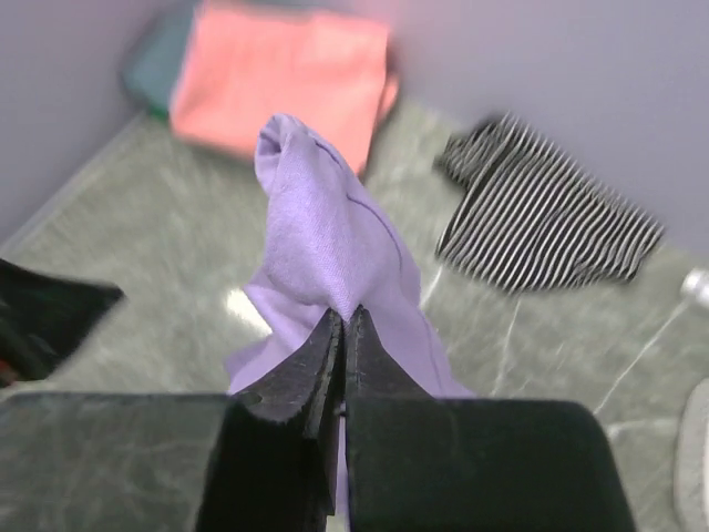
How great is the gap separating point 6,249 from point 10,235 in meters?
0.027

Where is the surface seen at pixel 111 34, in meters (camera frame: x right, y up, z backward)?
(-0.329, 0.299, -0.562)

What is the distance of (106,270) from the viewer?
54.7 centimetres

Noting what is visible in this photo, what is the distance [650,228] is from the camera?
22.40 inches

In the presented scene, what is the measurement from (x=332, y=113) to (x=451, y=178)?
0.184 m

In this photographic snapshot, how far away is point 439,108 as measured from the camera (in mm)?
639

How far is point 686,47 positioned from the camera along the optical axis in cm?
39.9

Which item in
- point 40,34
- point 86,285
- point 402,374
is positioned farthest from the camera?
point 40,34

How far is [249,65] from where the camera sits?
0.539 m

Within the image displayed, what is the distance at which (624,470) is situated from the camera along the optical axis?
0.485m

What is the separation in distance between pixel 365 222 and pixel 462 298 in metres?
0.409

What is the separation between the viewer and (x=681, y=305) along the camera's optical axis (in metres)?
0.557

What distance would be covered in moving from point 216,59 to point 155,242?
24.2 cm

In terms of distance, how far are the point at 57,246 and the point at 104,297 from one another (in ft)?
1.095

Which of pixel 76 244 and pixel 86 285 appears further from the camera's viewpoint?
pixel 76 244

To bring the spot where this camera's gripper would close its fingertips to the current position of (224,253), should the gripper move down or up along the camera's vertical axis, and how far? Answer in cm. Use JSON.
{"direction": "up", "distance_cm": 3.2}

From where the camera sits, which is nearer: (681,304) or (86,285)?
(86,285)

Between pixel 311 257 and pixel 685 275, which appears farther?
pixel 685 275

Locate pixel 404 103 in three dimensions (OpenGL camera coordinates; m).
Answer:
(0.062, 0.242, -0.657)

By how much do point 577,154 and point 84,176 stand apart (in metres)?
0.665

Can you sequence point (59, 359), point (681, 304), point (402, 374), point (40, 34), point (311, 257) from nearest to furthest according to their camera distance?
point (402, 374)
point (311, 257)
point (59, 359)
point (40, 34)
point (681, 304)

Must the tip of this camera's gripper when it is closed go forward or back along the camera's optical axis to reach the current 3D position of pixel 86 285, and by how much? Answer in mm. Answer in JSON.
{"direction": "forward", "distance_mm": 146}

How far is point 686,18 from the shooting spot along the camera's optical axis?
382 mm

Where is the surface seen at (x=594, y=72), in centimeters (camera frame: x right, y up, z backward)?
(24.9, 20.6, -46.5)

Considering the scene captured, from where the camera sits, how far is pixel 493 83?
552mm

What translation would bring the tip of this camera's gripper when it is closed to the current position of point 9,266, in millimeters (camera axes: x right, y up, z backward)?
(-195, 17, -95)

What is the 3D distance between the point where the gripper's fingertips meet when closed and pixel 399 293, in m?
0.032
